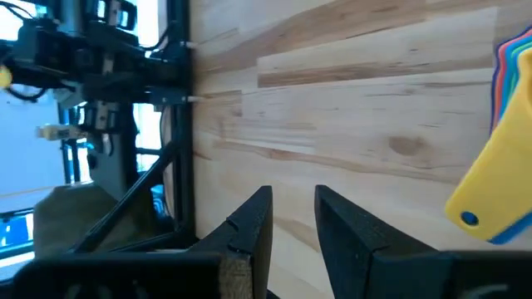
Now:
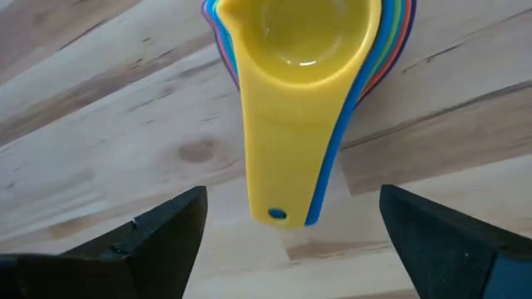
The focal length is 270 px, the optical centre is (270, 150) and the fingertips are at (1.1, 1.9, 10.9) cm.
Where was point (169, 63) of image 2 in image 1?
[421, 72]
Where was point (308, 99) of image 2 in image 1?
out of view
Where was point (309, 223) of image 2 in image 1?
[495, 241]
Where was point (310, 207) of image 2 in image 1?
[506, 230]
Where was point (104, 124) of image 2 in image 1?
[344, 98]
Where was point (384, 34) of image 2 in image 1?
out of view
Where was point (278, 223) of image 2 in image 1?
[465, 226]
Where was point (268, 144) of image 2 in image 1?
[499, 163]
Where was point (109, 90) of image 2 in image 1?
[363, 76]
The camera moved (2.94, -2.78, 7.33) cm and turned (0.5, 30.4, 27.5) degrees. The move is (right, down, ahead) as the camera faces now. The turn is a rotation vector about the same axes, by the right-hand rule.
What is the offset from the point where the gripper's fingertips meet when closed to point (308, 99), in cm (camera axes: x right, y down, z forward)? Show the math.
In image 1: out of view, so can't triangulate
Estimated depth ~ 10.6 cm
Right of the camera = (x - centre x) * depth / focal length = (308 - 270) * 10.6 / 270 = 1.5 cm
Down from the camera = (y - centre y) * depth / focal length = (99 - 150) * 10.6 / 270 = -2.0 cm
Offset = (right, down, depth) - fingertips = (1.5, -2.0, 10.6) - (1.1, 1.9, 10.9) = (0.4, -3.9, -0.3) cm
Between the fingers? no
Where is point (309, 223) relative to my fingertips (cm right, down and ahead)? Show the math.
In image 1: (495, 241)
Lens distortion: small
Corrected for the turn = (495, 241) rotated by (-0.5, -30.4, -27.5) degrees = (330, 163)
Parallax in y = 163 - 223 = -60 px
Pixels from centre = 163 - 150 = 13 px
Depth = (focal length * move down - pixels from centre * move ahead) / parallax = (270 * (-2.78) - 13 * 7.33) / (-60) = (-750.6 - 95.29) / (-60) = -845.89 / (-60) = 14.1 cm
Right of the camera = (x - centre x) * depth / focal length = (309 - 270) * 14.1 / 270 = 2.0 cm
Down from the camera = (y - centre y) * depth / focal length = (223 - 150) * 14.1 / 270 = 3.8 cm
Offset = (right, down, depth) - fingertips = (2.0, 3.8, 14.1) - (1.1, 1.9, 10.9) = (0.9, 1.9, 3.2) cm
Between the fingers? no
